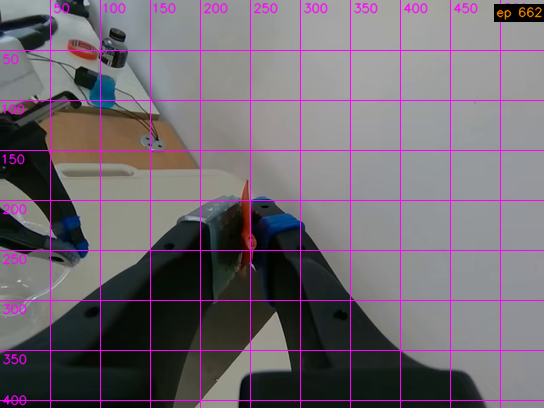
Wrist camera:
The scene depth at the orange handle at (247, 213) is 12 centimetres.
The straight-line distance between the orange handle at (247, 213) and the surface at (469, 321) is 58 centimetres.
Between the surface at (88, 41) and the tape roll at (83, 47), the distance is 9 centimetres.
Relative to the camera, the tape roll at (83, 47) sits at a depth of 113 centimetres.
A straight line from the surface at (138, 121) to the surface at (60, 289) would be 77 centimetres long.
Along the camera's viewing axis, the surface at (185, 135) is 105 centimetres out.
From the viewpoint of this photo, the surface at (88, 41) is 120 centimetres away.
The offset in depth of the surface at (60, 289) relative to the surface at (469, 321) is -19 centimetres.
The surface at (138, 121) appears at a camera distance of 103 centimetres.
